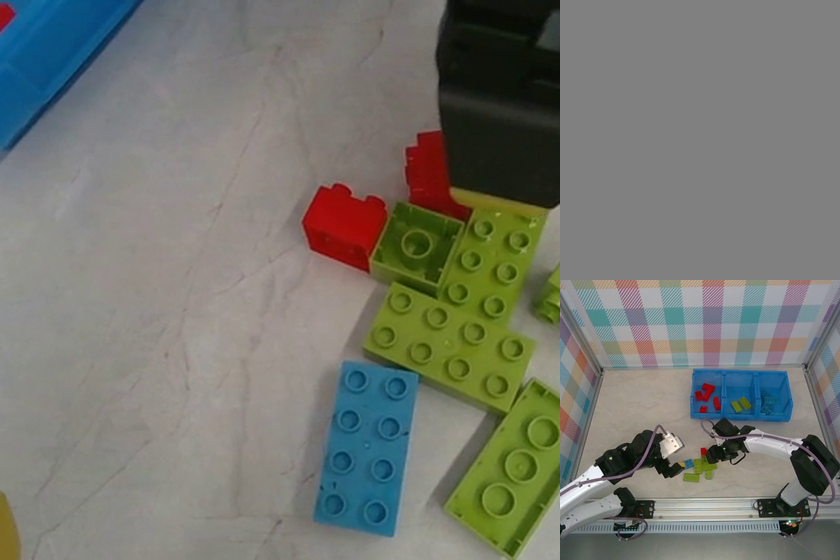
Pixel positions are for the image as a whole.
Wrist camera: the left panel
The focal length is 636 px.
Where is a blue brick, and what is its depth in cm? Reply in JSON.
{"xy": [368, 449], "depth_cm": 24.7}
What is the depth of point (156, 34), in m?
0.348
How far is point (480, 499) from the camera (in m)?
0.245
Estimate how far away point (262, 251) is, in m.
0.299
